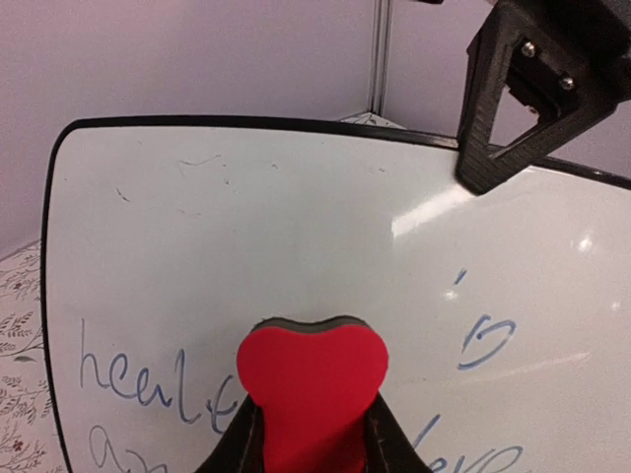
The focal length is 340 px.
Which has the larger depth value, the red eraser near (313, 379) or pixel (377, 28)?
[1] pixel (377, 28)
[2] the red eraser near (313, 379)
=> 1
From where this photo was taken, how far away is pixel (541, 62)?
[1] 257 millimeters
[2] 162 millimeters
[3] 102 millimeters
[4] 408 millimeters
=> 3
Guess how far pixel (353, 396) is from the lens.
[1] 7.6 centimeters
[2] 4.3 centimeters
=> 1
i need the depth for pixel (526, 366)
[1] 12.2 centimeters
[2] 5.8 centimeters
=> 1
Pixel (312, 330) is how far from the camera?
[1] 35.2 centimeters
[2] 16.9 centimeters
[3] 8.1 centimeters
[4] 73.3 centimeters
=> 3
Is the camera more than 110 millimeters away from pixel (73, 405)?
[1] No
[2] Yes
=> 2
